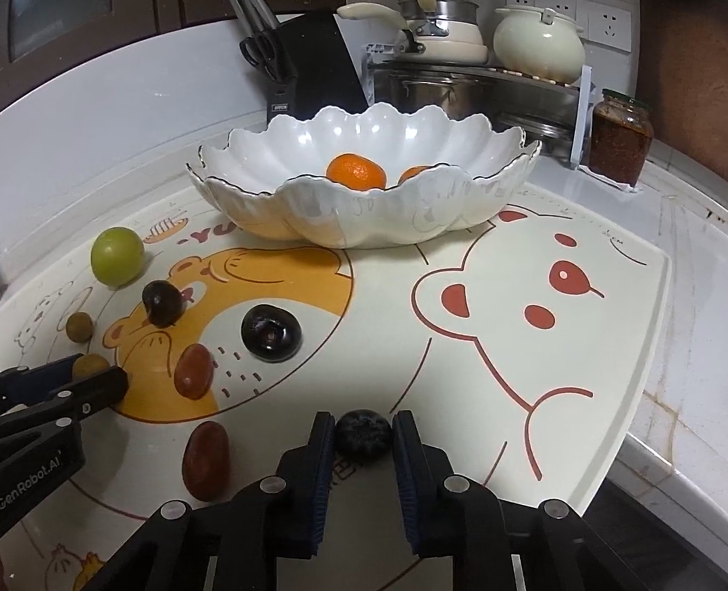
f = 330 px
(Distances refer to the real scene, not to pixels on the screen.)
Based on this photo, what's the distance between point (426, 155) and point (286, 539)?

Close to 36.4 centimeters.

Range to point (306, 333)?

17.2 centimeters from the camera.

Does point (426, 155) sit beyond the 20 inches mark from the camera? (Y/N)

N

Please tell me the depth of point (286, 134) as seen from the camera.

34.1 centimeters, roughly.

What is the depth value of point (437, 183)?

About 15.3 centimeters from the camera.

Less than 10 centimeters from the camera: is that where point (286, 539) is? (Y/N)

Y

